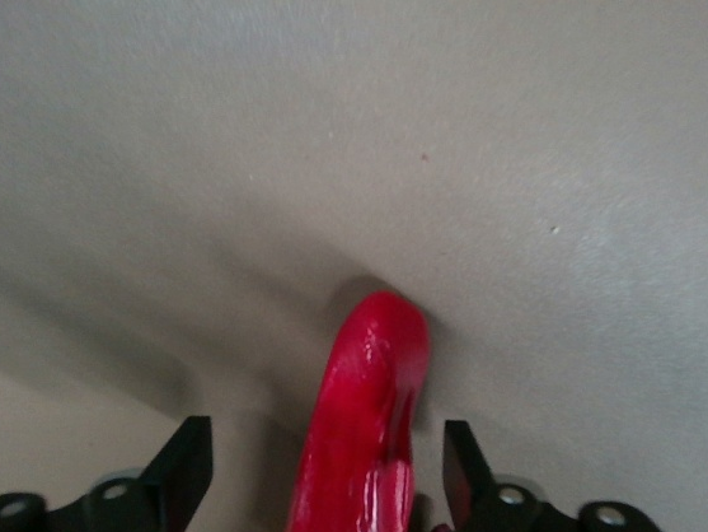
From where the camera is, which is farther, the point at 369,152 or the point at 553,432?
the point at 553,432

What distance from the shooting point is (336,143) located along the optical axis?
143 mm

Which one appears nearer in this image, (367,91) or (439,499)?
(367,91)

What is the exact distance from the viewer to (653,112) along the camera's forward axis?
0.137 metres

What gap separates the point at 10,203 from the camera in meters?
0.152

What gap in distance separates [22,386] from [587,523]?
6.95 inches

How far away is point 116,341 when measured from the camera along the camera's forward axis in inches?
6.40

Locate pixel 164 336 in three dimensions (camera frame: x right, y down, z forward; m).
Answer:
(-0.062, 0.023, 0.162)

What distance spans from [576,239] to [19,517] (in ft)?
0.509

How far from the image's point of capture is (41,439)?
17.4cm

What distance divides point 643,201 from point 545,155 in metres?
0.033

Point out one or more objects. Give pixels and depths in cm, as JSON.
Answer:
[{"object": "chili", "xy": [367, 442], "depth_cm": 13.0}]

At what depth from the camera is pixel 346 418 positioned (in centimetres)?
13.0

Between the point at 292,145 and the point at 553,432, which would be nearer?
the point at 292,145

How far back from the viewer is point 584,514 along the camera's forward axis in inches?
4.00

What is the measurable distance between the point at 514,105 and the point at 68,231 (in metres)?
0.140

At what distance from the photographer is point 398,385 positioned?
0.132m

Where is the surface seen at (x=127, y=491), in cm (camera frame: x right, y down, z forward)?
(-5.1, 5.1, 11.0)
